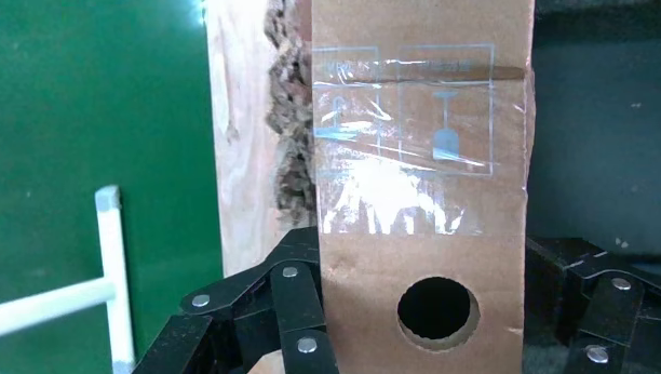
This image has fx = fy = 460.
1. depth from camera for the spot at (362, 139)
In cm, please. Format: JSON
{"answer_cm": 11.8}
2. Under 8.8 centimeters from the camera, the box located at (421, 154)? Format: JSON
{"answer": false}
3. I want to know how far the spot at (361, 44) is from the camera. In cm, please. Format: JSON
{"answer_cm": 11.5}
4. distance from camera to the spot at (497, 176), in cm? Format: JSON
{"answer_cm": 11.2}
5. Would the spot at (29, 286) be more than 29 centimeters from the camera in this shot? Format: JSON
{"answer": true}
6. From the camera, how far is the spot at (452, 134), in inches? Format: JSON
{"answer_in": 4.5}
